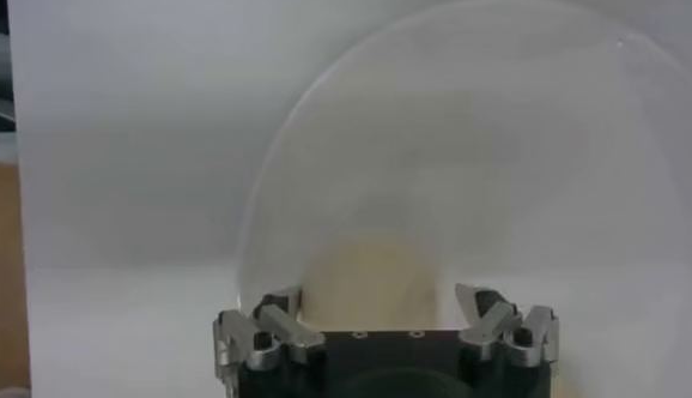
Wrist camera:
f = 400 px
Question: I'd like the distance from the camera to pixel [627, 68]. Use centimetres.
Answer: 22.7 centimetres

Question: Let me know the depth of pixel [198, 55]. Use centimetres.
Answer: 23.3 centimetres

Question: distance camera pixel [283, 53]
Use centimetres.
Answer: 23.4 centimetres

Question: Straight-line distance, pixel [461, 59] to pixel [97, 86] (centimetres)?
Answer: 21.1 centimetres

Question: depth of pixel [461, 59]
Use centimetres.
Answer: 22.5 centimetres

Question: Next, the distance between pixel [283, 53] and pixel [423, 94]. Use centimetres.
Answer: 8.5 centimetres

